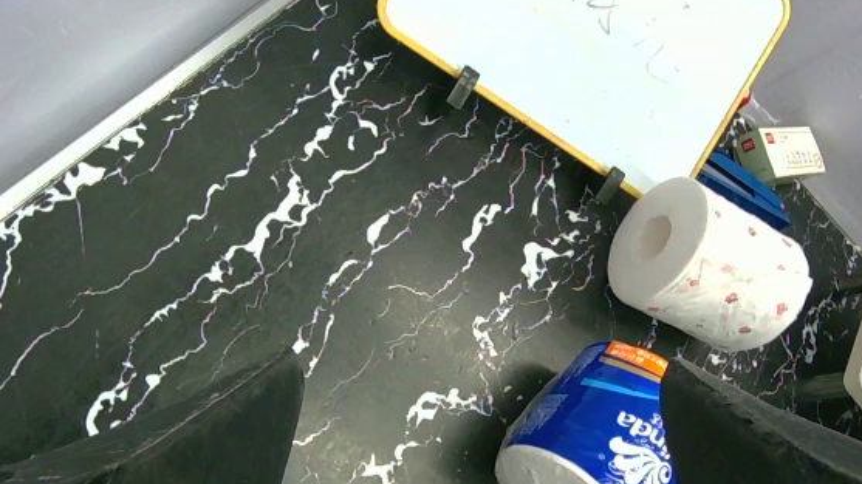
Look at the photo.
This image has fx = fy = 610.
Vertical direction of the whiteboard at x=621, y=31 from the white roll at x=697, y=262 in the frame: up
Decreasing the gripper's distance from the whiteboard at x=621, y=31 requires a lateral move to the right.
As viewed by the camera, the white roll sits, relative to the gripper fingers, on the right.
